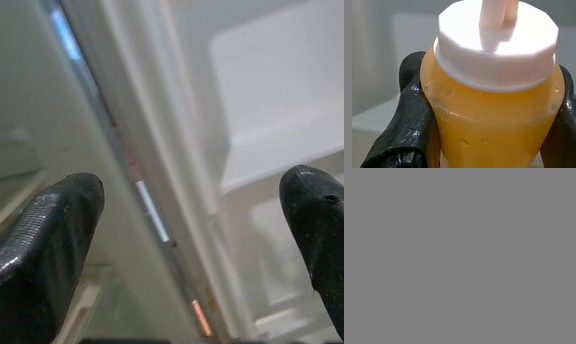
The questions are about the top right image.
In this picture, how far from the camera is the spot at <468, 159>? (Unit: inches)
~3 inches.
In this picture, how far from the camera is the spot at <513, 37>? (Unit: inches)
~2 inches.
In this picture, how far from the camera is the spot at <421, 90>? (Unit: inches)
~3 inches.
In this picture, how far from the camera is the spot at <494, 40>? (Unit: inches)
~2 inches.
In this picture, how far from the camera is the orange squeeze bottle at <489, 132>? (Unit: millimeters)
~63 millimeters.
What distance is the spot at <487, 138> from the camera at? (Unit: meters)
~0.06 meters.
